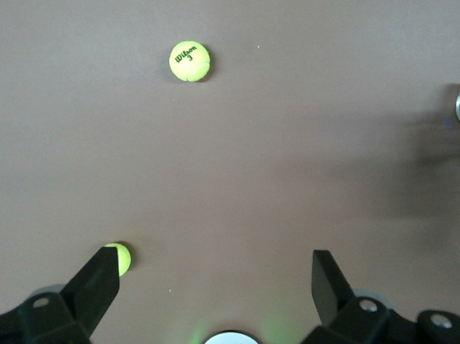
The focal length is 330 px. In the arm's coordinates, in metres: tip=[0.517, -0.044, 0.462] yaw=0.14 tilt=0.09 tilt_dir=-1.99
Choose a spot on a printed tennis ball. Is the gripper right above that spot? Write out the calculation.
Printed tennis ball: at (189, 57)
Where the gripper would land: (242, 136)
Error right in the picture ≈ -0.085 m
Error up in the picture ≈ 0.143 m
Picture right, in the arm's axes = (cos(yaw), sin(yaw)) = (cos(0.14), sin(0.14)) = (0.990, 0.140)
Picture up, in the arm's axes = (-sin(yaw), cos(yaw)) = (-0.140, 0.990)
Move = error right × picture right + error up × picture up = -0.085 × (0.990, 0.140) + 0.143 × (-0.140, 0.990) = (-0.104, 0.130) m
Target = tip + move = (0.517, -0.044) + (-0.104, 0.130) = (0.413, 0.086) m
Length of the move = √((-0.104)² + 0.130²) = 0.166 m
Lined up (within 0.02 m)? 0.166 ≥ 0.02, so no
